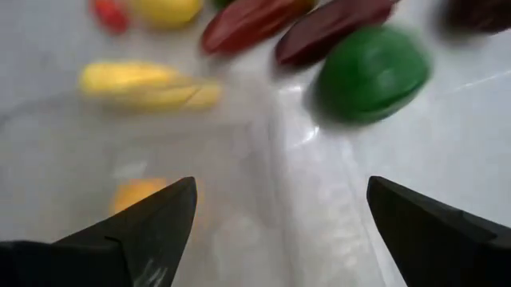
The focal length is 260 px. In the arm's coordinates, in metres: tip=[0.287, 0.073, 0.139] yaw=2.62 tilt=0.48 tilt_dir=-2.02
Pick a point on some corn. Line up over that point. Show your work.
Corn: at (152, 83)
Going straight down, the gripper lands at: (274, 183)
Error right in the picture ~ -0.110 m
Error up in the picture ~ 0.089 m
Picture right, in the arm's axes = (cos(yaw), sin(yaw)) = (cos(2.62), sin(2.62)) = (-0.867, 0.498)
Picture up, in the arm's axes = (-sin(yaw), cos(yaw)) = (-0.498, -0.867)
Move = error right * picture right + error up * picture up = -0.110 * (-0.867, 0.498) + 0.089 * (-0.498, -0.867) = (0.051, -0.132) m
Target = tip + move = (0.287, 0.073) + (0.051, -0.132) = (0.338, -0.059) m
Length of the move = sqrt(0.051**2 + (-0.132)**2) = 0.142 m
Lined up before moving (within 0.02 m)? 0.142 >= 0.02, so no
